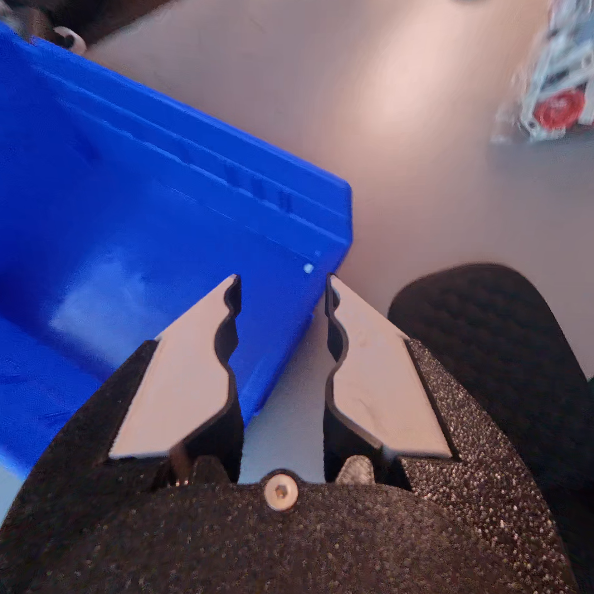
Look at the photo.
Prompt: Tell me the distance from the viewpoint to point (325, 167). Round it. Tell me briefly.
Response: The camera is separated from point (325, 167) by 12 inches.

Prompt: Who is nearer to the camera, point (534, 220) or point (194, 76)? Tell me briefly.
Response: In the depth comparison of point (534, 220) and point (194, 76), the closer one is point (534, 220).

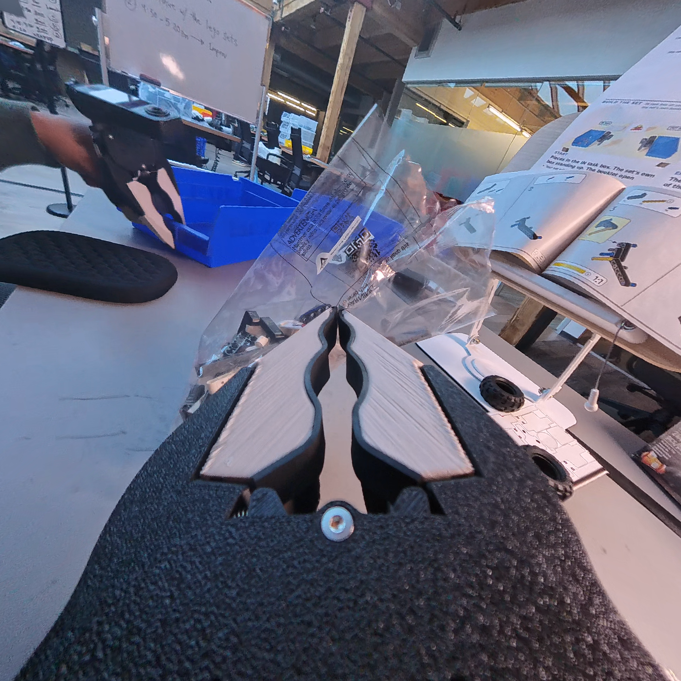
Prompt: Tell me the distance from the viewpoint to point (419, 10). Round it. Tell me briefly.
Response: The camera is separated from point (419, 10) by 186 inches.

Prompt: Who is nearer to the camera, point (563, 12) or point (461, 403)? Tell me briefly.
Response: In the depth comparison of point (563, 12) and point (461, 403), the closer one is point (461, 403).

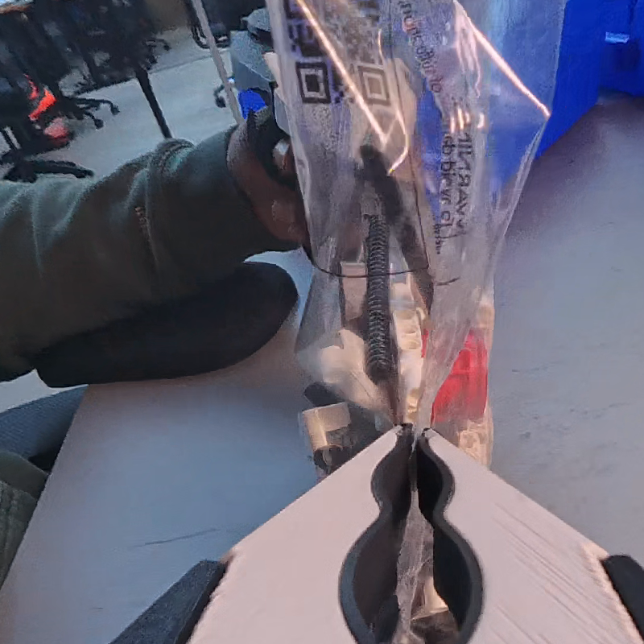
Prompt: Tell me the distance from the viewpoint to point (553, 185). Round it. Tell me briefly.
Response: The camera is separated from point (553, 185) by 21 inches.

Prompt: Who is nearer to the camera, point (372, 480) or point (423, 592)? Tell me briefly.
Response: In the depth comparison of point (372, 480) and point (423, 592), the closer one is point (372, 480).

